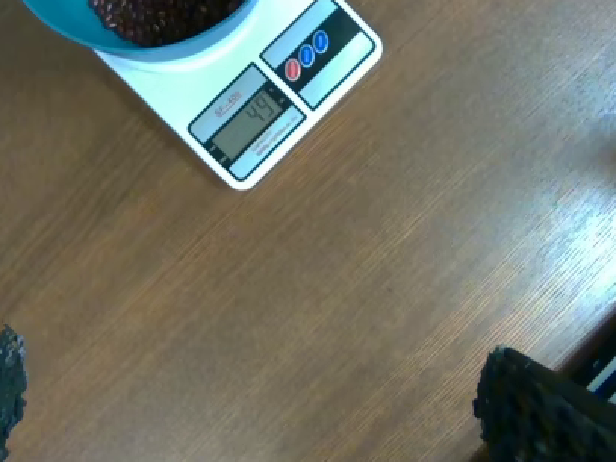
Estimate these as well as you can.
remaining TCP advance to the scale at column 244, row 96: 28 cm
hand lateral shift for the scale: left: 1 cm
